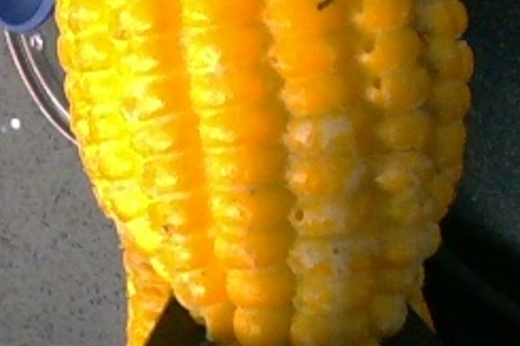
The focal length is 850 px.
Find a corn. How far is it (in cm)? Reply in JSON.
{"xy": [264, 54], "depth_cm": 7.8}
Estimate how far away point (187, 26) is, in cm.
8.0
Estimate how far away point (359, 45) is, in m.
0.079
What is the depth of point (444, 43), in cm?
8.5
